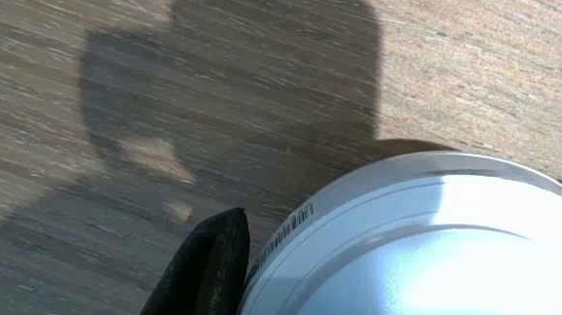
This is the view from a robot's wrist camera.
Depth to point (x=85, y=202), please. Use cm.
18.7 cm
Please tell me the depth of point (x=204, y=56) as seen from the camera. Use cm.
17.7 cm
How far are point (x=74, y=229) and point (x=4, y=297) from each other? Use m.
0.030 m
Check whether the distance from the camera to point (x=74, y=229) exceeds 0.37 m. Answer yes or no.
No
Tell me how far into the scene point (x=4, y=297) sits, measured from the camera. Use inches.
7.6 in
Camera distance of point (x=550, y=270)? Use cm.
8.3 cm
